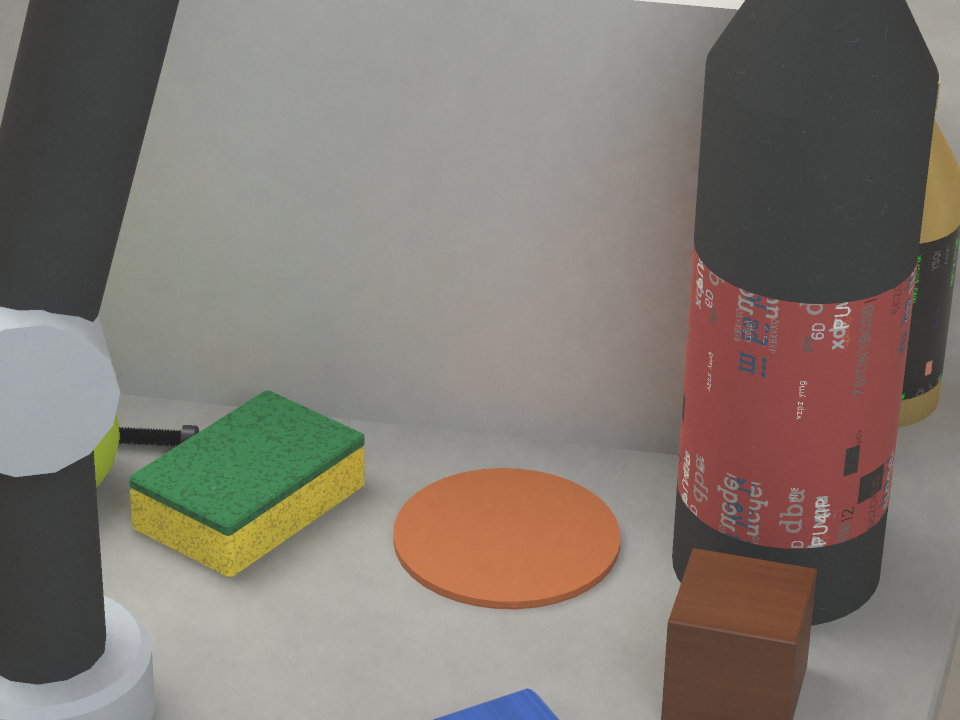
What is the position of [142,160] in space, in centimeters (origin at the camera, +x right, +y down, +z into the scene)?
(-14.7, -8.7, 120.4)

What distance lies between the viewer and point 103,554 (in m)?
1.17

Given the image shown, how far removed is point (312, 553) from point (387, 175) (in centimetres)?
16.5

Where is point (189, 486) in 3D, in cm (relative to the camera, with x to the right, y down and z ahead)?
(-12.2, 5.3, 116.2)

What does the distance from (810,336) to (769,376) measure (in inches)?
0.97

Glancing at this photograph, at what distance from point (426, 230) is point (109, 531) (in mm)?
188

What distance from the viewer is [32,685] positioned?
1039 mm

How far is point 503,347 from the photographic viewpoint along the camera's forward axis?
4.015ft

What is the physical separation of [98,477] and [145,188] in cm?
13.0

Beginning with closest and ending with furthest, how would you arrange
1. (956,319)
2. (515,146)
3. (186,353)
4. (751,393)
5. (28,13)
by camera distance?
(28,13) < (751,393) < (515,146) < (186,353) < (956,319)

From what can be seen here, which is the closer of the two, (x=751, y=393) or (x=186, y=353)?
(x=751, y=393)

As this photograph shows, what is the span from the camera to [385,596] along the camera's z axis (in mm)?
1147

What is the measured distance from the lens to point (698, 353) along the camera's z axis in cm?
109.5

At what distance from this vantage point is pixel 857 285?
105.0 centimetres

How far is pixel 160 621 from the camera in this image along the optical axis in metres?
1.13

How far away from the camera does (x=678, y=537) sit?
1153 millimetres

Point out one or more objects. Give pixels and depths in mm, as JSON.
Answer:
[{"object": "coaster", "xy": [506, 538], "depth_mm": 1176}, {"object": "bolt", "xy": [156, 436], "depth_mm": 1229}]

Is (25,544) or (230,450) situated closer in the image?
(25,544)
